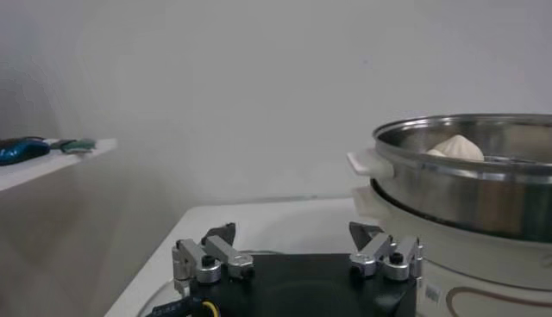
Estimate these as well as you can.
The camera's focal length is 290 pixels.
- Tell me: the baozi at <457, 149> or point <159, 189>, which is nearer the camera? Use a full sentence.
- Weighing the baozi at <457, 149> against point <159, 189> for camera distance, the nearer is the baozi at <457, 149>.
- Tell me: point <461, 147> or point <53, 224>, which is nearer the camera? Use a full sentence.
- Weighing point <461, 147> against point <53, 224> for camera distance, the nearer is point <461, 147>.
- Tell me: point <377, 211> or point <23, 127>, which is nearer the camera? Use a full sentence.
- Weighing point <377, 211> against point <23, 127> for camera distance, the nearer is point <377, 211>.
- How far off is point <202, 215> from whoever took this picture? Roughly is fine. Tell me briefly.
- Point <202, 215> is at a depth of 0.71 meters.
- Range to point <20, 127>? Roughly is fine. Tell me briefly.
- The z-distance from the camera to point <20, 127> is 0.74 meters.
